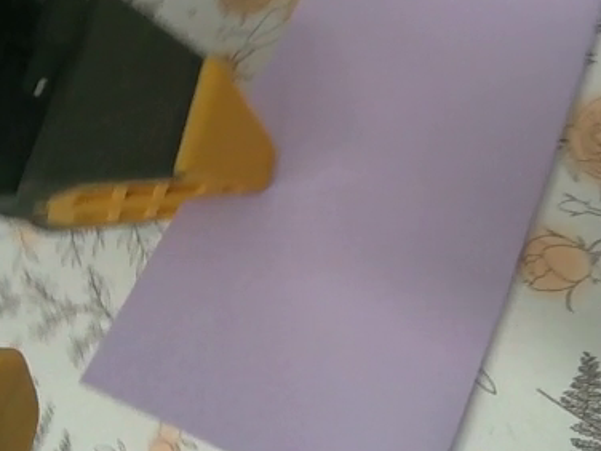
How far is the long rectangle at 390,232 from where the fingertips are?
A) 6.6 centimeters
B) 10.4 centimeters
B

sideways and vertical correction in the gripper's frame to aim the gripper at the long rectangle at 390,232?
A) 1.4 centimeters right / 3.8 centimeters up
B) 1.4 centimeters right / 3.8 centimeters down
B

